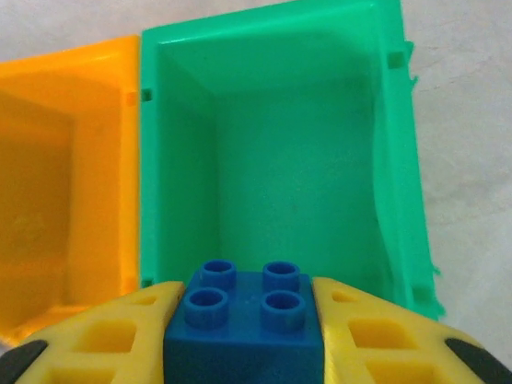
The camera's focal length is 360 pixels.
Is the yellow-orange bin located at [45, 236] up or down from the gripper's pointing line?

down

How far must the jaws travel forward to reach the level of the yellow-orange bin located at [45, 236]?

13.4 cm

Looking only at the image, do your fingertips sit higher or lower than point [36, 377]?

higher

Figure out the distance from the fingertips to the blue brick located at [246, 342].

2.8 cm

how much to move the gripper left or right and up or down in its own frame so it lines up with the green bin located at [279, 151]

right: 2.5 cm / down: 2.2 cm

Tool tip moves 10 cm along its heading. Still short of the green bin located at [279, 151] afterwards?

yep

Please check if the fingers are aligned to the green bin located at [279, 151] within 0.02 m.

nope

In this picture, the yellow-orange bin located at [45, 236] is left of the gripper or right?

left

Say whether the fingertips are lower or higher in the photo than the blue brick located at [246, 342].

higher

